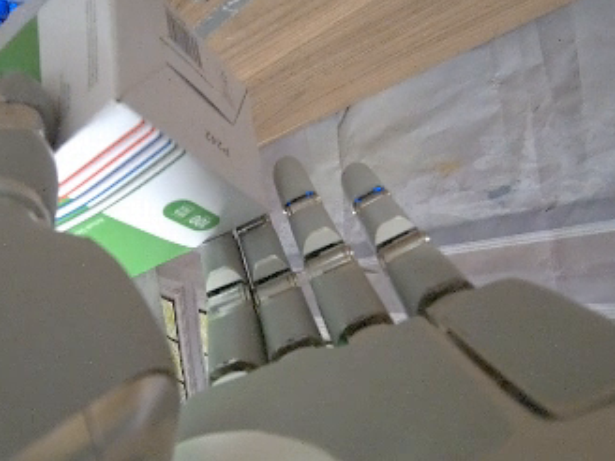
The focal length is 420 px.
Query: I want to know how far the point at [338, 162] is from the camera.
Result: Maybe 59.1 cm.
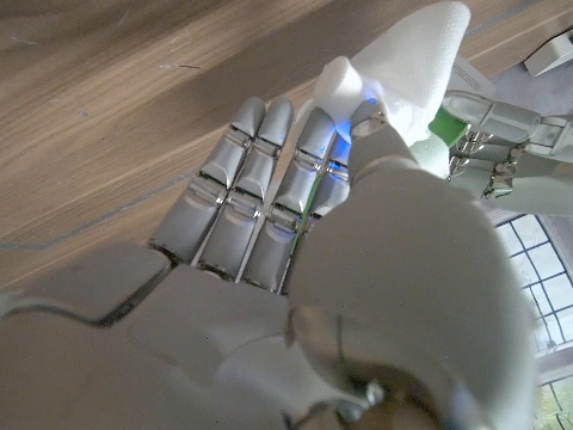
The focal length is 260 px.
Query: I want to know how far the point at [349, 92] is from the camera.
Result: Maybe 11.8 cm.
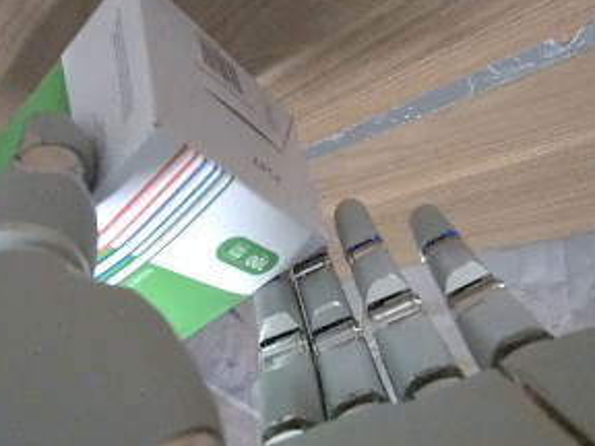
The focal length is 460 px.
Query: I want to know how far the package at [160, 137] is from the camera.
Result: Maybe 10.4 cm.
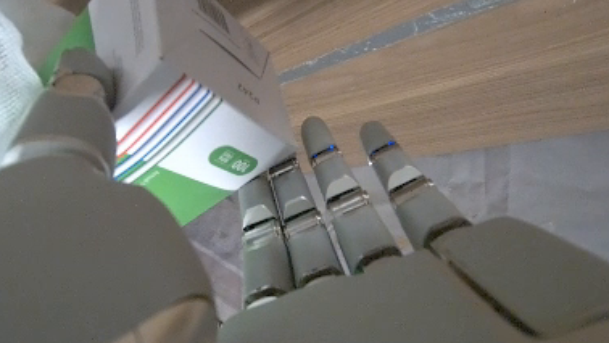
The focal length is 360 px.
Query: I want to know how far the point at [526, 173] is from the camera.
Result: Maybe 45.9 cm.
